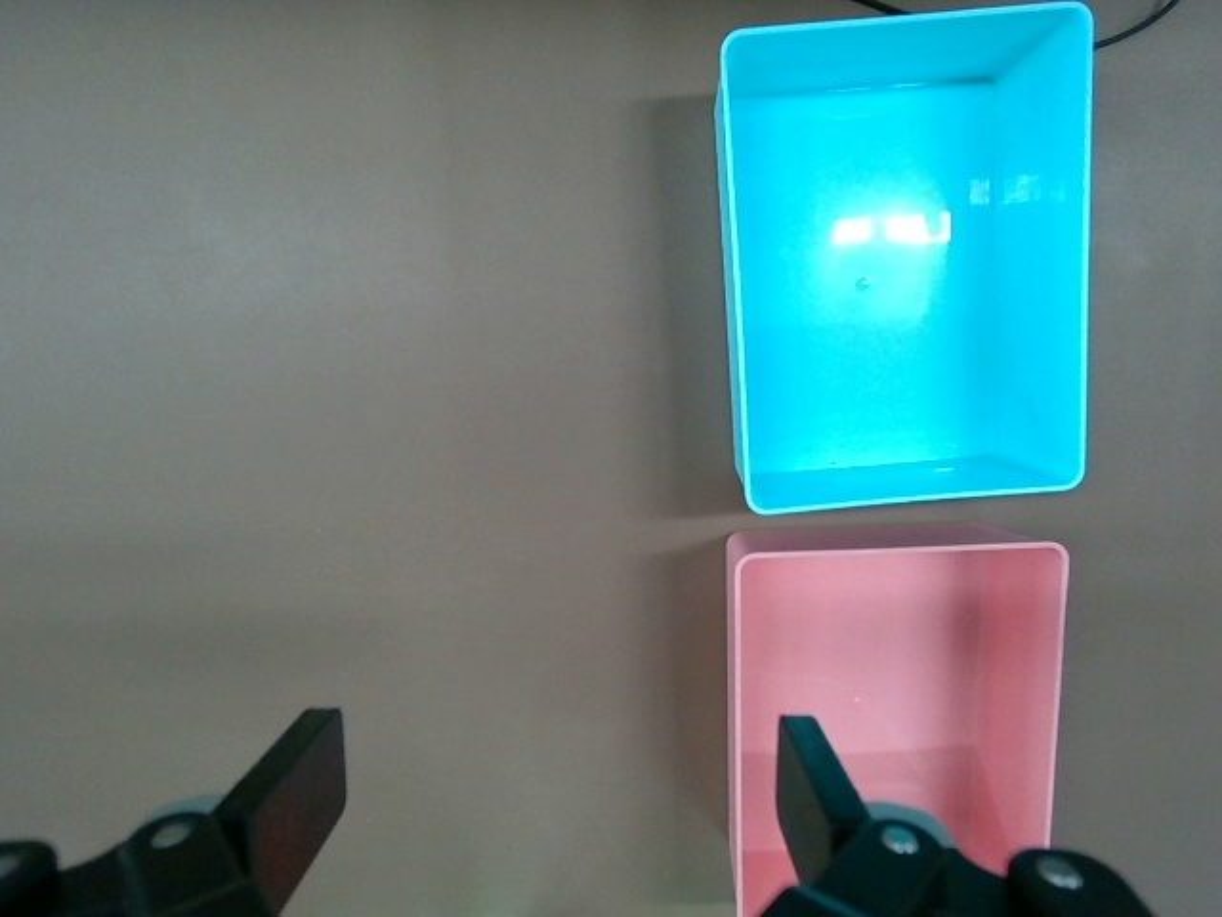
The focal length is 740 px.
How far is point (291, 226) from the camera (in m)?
0.587
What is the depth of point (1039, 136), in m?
0.530
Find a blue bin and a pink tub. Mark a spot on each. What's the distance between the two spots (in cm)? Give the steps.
Blue bin: pixel (905, 153), depth ≈ 58.2 cm
Pink tub: pixel (909, 635), depth ≈ 64.0 cm
Difference in the image plane ≈ 39.6 cm
Depth difference = 64.0 - 58.2 = 5.8 cm
Total distance = √(difference in the image plane² + depth difference²) = √(39.6² + 5.8²) = 40.0 cm
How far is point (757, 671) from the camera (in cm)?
64.4
